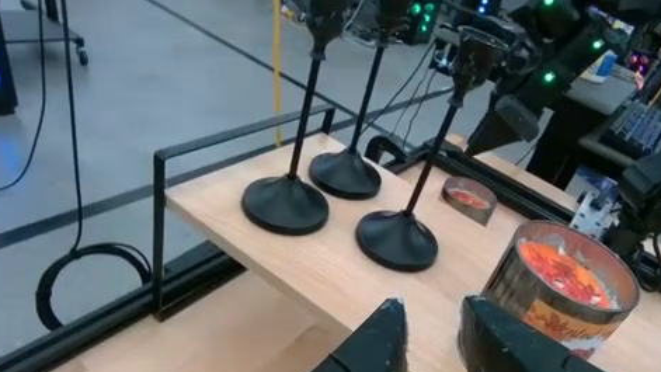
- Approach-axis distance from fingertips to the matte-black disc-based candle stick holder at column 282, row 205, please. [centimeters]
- 23.2 centimeters.
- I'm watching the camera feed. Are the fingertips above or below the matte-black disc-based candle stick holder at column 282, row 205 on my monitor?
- Below.
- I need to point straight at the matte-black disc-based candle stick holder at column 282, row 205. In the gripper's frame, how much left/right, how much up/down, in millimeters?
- Left: 90 millimeters / down: 42 millimeters.
